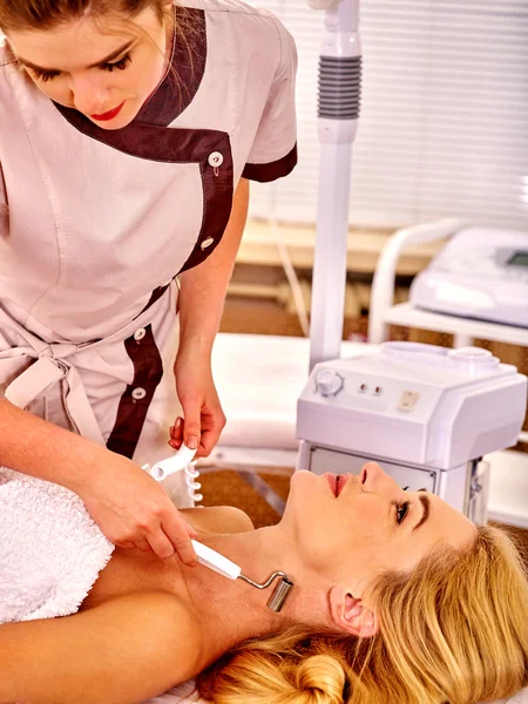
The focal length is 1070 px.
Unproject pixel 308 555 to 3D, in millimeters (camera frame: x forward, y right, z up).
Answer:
(1622, 67, -310)

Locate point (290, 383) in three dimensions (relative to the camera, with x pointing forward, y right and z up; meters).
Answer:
(2.75, 0.07, -0.08)

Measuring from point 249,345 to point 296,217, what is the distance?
1168mm

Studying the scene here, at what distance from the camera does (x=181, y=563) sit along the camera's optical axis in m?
1.63

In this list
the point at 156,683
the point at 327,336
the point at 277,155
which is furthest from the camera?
the point at 327,336

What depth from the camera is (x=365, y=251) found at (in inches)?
154

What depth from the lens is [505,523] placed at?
7.82ft

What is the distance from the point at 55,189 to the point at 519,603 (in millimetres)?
917

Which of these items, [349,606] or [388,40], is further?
[388,40]

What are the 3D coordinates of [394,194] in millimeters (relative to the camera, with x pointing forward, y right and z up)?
(4027, 494, 596)

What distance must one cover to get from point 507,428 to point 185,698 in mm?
905

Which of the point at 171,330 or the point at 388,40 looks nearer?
the point at 171,330

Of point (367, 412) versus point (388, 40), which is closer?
point (367, 412)

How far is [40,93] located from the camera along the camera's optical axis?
55.6 inches

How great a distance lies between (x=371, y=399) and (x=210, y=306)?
0.36 metres

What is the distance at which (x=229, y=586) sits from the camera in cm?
162

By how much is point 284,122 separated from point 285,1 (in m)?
2.23

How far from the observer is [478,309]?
2.98 metres

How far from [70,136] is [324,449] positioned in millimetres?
869

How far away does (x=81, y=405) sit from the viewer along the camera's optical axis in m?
1.72

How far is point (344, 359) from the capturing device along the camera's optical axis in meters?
2.15

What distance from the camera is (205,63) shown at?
1561mm

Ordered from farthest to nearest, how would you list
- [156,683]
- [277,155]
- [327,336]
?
[327,336]
[277,155]
[156,683]
